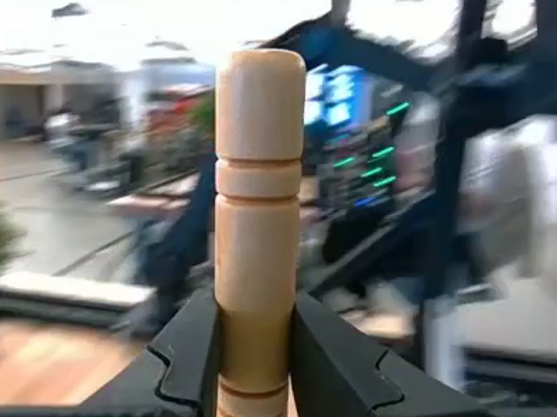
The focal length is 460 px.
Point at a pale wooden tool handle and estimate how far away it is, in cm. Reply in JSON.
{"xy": [260, 81], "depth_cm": 8.8}
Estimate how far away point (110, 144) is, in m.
4.990
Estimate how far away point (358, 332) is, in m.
0.083
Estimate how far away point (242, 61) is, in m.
0.088
